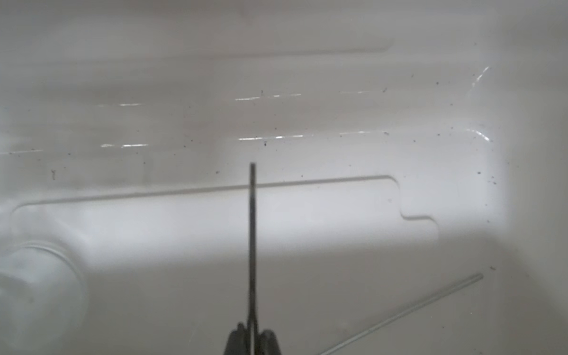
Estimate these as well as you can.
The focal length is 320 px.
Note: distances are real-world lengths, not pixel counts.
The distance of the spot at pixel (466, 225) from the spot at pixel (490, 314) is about 47 mm.
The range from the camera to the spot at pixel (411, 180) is 156 mm.
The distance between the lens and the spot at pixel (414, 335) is 166 mm.
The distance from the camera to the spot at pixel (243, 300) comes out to 145 mm.
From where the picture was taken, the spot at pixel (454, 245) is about 165 mm away.
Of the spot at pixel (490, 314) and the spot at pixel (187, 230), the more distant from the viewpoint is the spot at pixel (490, 314).
